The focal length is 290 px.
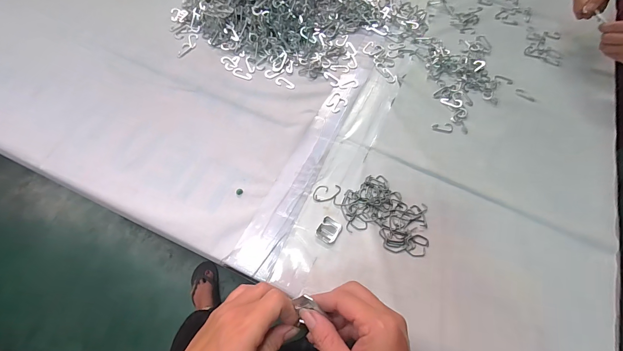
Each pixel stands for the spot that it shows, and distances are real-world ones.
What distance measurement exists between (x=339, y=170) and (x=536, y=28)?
579 millimetres

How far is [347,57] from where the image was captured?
1.888 feet

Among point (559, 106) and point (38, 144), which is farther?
point (559, 106)

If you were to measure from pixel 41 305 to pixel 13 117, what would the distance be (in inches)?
37.46

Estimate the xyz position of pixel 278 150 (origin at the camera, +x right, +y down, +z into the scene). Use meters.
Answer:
(-0.055, -0.042, 0.478)

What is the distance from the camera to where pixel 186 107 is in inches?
19.90

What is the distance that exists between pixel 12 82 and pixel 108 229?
0.89 metres

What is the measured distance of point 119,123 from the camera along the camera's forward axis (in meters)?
0.49

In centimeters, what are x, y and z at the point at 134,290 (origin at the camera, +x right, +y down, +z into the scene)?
(-67.2, 44.0, 111.1)

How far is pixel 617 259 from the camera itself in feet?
1.39

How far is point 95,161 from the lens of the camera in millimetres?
458

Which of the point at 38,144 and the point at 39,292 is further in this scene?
the point at 39,292

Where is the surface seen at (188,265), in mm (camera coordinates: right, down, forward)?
(-494, 362, 1175)

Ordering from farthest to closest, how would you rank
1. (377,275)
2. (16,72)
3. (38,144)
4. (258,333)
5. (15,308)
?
(15,308)
(16,72)
(38,144)
(377,275)
(258,333)

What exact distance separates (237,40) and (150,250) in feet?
3.19

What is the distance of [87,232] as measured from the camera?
121.6 cm

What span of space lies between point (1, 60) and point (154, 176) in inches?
15.38

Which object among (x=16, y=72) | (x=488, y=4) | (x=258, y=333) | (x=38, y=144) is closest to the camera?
(x=258, y=333)

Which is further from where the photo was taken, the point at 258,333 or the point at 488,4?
the point at 488,4

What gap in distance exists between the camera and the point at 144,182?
0.45 m

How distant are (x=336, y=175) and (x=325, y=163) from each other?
27mm

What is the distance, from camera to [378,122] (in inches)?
20.20

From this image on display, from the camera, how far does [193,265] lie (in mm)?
1176
